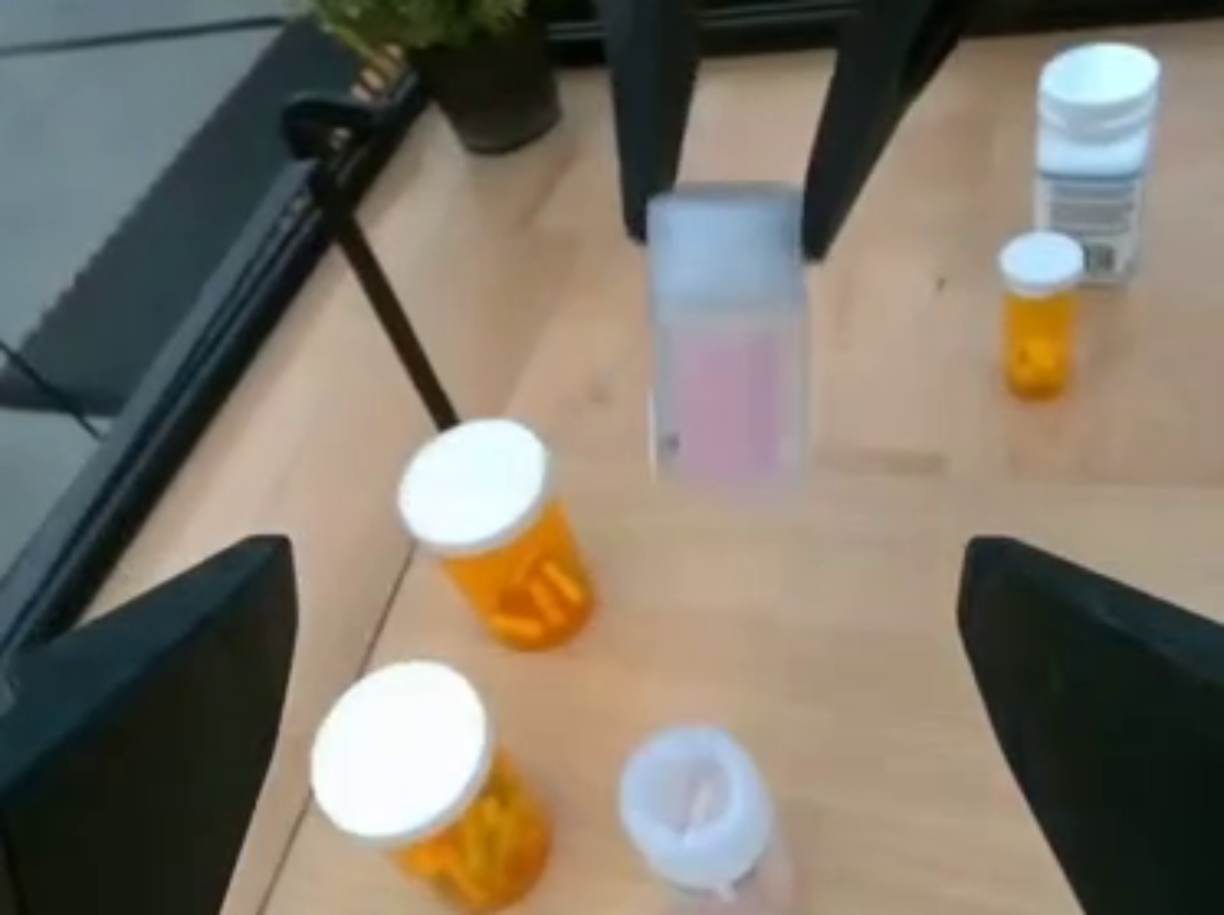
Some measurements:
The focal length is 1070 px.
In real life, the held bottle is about 0.060 meters long.
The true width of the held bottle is 0.029 meters.
